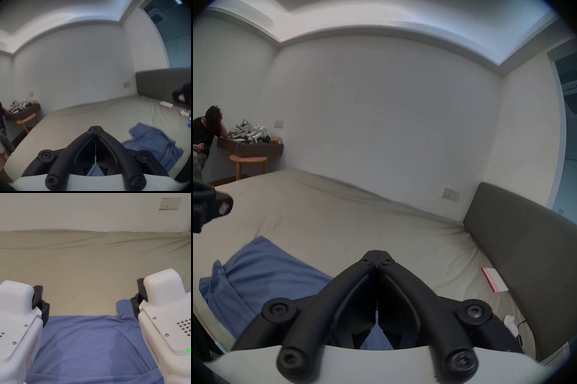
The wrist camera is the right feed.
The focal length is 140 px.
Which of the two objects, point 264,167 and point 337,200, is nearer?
point 337,200

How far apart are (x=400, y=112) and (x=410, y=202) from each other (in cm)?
88.6

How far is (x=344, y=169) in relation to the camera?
55.03 inches

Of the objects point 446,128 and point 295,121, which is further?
point 295,121

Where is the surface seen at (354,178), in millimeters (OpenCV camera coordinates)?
(-312, -138, 1408)

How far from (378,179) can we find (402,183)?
0.24m

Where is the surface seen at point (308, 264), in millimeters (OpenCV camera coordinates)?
(-278, 267, 428)

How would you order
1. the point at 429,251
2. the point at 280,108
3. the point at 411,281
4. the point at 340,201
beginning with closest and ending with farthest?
1. the point at 411,281
2. the point at 429,251
3. the point at 340,201
4. the point at 280,108

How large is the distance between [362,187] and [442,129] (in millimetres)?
986

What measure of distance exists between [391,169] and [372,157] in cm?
21.2

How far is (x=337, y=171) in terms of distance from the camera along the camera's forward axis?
140.9 cm

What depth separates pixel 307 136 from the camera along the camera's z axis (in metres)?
1.35

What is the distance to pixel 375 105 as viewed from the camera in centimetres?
121.6

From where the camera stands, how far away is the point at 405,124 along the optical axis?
123.3 cm

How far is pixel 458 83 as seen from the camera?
105.9 centimetres

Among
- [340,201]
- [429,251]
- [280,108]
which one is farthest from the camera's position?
[280,108]

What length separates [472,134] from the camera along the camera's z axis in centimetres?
117.5

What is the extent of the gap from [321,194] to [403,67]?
1459 mm

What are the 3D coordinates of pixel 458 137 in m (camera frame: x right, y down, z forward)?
(0.720, -0.529, 1.202)

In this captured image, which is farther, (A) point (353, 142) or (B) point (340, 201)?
(A) point (353, 142)

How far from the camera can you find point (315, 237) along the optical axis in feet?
1.90

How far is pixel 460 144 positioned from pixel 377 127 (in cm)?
82.7

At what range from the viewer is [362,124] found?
127.0 centimetres
